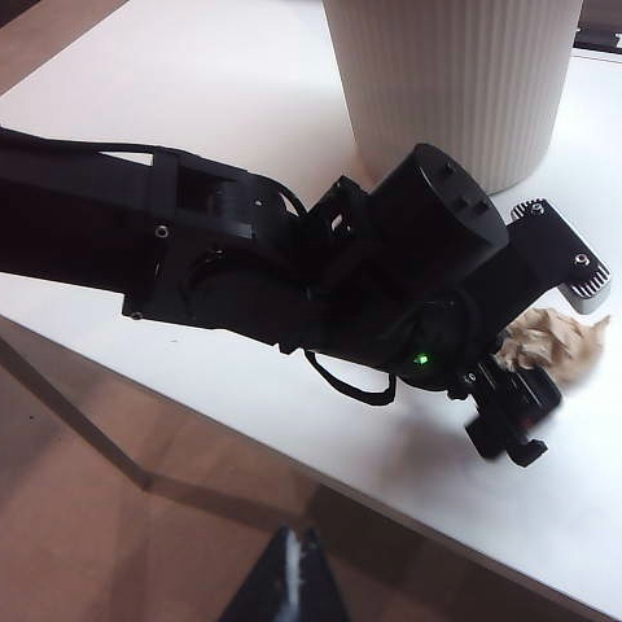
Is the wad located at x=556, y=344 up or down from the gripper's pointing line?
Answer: down
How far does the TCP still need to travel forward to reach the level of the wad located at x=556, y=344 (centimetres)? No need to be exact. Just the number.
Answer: 28
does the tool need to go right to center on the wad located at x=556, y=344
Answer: Yes
